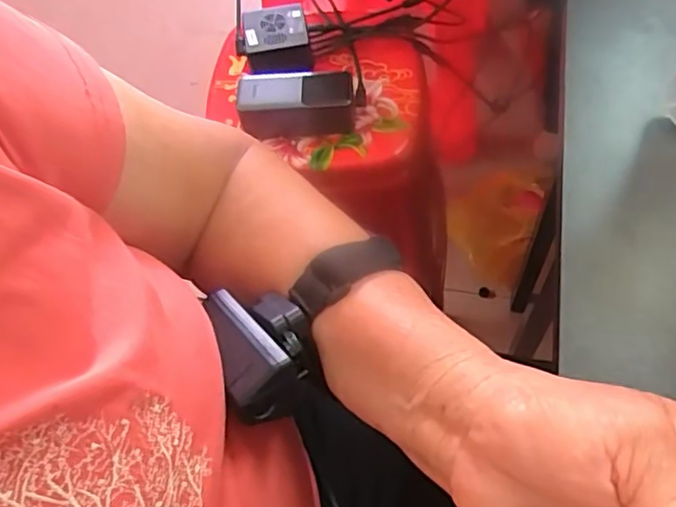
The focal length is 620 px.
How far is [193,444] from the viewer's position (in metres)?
0.249

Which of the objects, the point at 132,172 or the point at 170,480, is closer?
the point at 170,480

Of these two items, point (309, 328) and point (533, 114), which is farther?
point (533, 114)

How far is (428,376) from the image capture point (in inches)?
10.13

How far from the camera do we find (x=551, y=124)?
1.152 metres

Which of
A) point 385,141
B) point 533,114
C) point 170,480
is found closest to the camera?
point 170,480

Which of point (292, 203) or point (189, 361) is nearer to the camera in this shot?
point (189, 361)

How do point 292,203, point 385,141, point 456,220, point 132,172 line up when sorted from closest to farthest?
point 132,172
point 292,203
point 385,141
point 456,220

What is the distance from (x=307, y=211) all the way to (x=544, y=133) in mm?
953

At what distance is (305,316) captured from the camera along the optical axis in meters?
0.297

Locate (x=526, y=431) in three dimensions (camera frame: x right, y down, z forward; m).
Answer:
(0.066, 0.063, 0.216)

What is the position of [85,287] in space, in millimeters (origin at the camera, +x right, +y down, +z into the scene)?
(-90, 12, 227)

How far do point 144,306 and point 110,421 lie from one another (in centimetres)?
4.7

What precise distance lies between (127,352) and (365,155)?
0.509 meters

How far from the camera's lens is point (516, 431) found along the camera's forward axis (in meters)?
0.218

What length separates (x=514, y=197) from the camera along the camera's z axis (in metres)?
0.921

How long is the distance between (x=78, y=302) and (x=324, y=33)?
634mm

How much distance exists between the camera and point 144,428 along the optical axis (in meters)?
0.228

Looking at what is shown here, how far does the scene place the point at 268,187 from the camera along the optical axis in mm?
357

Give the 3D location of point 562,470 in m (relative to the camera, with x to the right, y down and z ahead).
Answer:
(0.076, 0.074, 0.207)

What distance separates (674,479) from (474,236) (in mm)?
811

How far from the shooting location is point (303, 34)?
73.4cm

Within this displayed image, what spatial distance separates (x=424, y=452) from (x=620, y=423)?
0.081 metres
